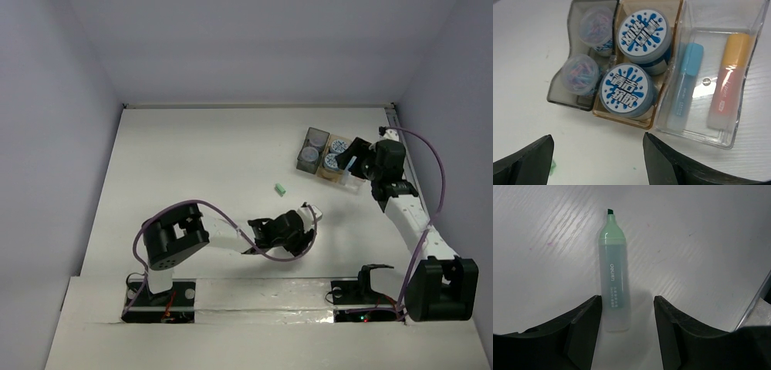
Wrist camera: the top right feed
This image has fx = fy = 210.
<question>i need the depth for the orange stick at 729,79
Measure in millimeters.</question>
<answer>approximately 237 mm</answer>
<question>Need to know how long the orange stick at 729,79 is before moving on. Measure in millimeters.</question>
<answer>approximately 116 mm</answer>
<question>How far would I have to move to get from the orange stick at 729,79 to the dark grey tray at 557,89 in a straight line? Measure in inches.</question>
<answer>approximately 8.8 in</answer>
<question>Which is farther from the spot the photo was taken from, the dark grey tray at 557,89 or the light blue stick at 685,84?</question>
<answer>the dark grey tray</answer>
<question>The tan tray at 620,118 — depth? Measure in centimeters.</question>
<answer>approximately 24.5 cm</answer>
